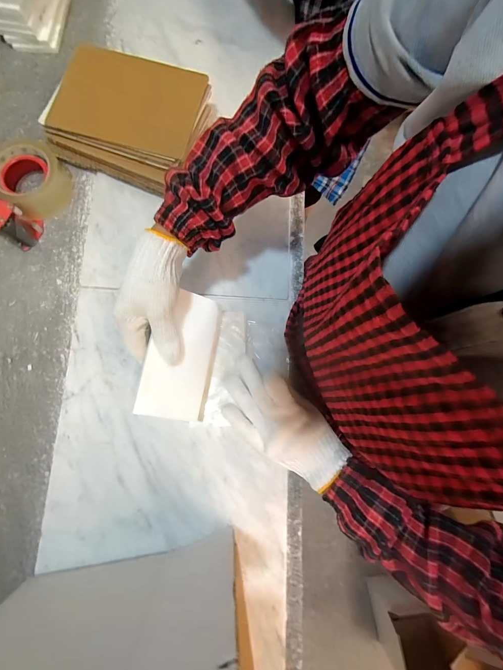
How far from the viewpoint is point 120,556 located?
34.0cm

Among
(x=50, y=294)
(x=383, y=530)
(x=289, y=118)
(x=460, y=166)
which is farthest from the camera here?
(x=50, y=294)

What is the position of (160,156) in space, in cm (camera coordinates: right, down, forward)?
(-12.8, -24.8, 39.0)

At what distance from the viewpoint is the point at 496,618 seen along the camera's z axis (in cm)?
22.7

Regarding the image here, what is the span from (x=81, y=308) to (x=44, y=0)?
57.0 cm

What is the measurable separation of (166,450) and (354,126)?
1.328 ft

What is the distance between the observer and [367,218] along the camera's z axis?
8.32 inches

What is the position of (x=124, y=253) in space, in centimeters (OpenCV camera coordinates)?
(-18.9, -12.0, 41.2)

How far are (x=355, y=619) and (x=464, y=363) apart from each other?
4.625ft

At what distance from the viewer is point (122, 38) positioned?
49.9cm

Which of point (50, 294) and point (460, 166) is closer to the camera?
point (460, 166)

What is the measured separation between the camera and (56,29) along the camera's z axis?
493 millimetres

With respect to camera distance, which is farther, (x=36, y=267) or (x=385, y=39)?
(x=36, y=267)

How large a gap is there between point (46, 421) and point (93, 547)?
16.9cm

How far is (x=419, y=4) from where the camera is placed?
6.79 inches

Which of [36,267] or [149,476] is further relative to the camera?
[36,267]

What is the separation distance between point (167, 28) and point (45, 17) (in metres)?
0.216

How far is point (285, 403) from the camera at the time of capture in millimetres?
340

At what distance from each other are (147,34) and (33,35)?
19.3 cm

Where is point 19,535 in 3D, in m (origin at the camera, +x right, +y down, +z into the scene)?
(-0.292, 0.251, 0.343)

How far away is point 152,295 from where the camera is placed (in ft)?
0.918

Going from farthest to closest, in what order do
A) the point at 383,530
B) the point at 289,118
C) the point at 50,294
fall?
1. the point at 50,294
2. the point at 383,530
3. the point at 289,118

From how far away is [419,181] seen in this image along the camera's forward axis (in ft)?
0.558
